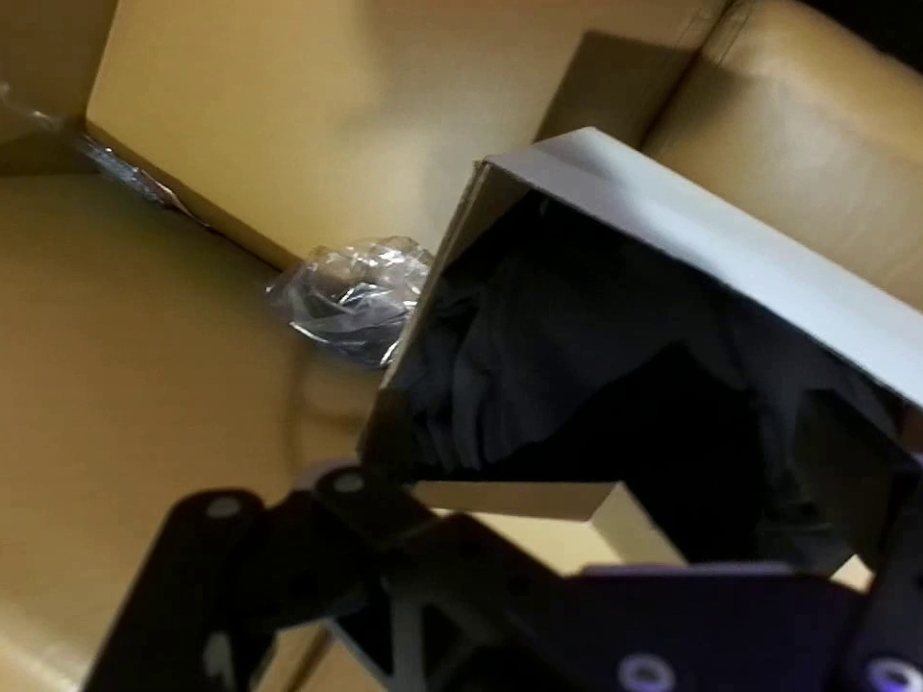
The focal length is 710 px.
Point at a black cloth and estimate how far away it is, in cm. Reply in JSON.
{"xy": [598, 371], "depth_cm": 41.4}
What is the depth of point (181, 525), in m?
0.10
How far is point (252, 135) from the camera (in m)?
0.78
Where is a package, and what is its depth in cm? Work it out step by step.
Pixel: (345, 296)
Edges: (321, 342), (368, 239)
Apparent span = sqrt((368 - 321)^2 + (342 - 239)^2) = 113 px
Real span ≈ 12.2 cm
Depth = focal length * real span / apparent span = 710 * 12.2 / 113 = 76.7 cm
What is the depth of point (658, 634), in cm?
7.6
